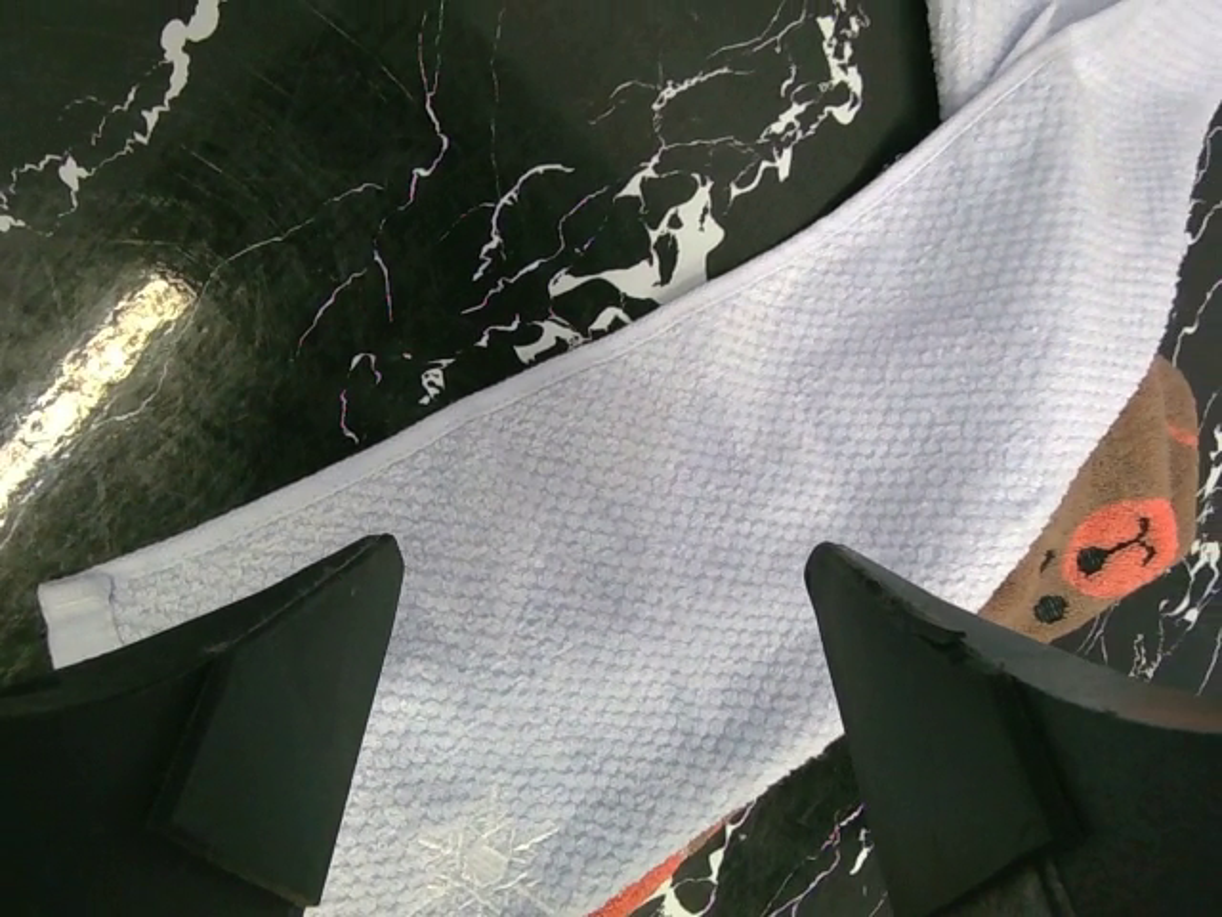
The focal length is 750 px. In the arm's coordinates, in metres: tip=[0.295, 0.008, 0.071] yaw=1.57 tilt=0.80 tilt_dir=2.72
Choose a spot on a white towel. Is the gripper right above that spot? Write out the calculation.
White towel: pixel (898, 386)
Spot straight below the gripper: (528, 510)
Error right in the image: about 0.109 m
Error up in the image: about 0.033 m
Image right, in the arm's axes = (cos(yaw), sin(yaw)) = (cos(1.57), sin(1.57)) = (0.001, 1.000)
Image up, in the arm's axes = (-sin(yaw), cos(yaw)) = (-1.000, 0.001)
Move = error right * image right + error up * image up = 0.109 * (0.001, 1.000) + 0.033 * (-1.000, 0.001) = (-0.033, 0.109) m
Target = tip + move = (0.295, 0.008) + (-0.033, 0.109) = (0.262, 0.117) m
Length of the move = sqrt((-0.033)^2 + 0.109^2) = 0.114 m
Lined up (within 0.02 m)? 0.114 >= 0.02, so no
